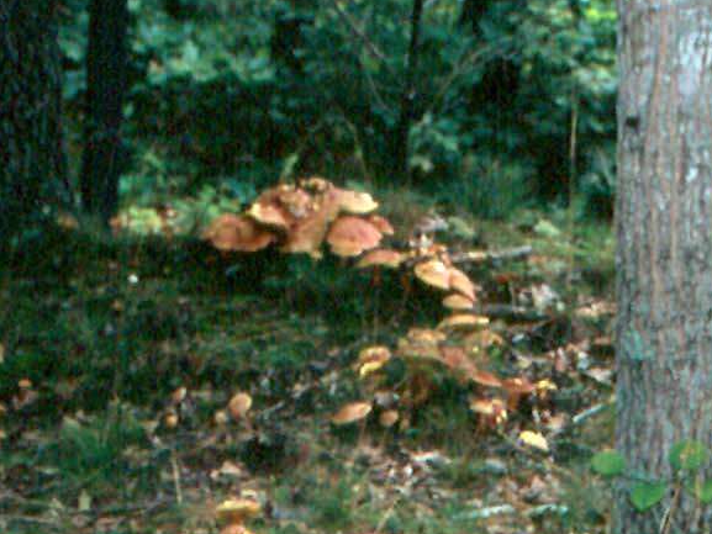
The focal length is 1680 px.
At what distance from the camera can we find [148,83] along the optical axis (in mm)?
17805

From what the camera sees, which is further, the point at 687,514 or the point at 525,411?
the point at 525,411

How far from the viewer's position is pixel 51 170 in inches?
362

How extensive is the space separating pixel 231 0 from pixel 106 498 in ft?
31.3

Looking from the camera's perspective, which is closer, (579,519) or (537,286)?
(579,519)

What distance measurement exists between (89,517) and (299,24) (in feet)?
26.1

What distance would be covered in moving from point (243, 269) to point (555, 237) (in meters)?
1.69

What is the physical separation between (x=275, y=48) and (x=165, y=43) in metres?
3.38

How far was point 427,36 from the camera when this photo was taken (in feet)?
42.9

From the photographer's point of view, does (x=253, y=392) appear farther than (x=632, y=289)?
Yes

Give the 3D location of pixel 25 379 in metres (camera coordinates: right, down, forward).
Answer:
(-1.54, 0.53, 7.93)

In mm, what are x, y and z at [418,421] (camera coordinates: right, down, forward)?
(271, 663, 7206)

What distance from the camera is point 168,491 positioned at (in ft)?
22.3

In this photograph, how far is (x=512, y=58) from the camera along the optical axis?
42.3 ft

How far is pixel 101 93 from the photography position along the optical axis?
438 inches

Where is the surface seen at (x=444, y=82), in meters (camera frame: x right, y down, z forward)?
(0.51, -1.06, 9.76)

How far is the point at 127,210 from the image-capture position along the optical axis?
14.3 metres

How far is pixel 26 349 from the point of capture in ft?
26.5

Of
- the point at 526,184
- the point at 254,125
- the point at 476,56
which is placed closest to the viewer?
the point at 476,56

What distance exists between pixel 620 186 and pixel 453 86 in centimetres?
825

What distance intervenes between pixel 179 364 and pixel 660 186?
10.7 ft

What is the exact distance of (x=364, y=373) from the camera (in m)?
7.30

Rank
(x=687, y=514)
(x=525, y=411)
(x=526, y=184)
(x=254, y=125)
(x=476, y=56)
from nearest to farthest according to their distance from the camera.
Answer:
(x=687, y=514)
(x=525, y=411)
(x=476, y=56)
(x=526, y=184)
(x=254, y=125)
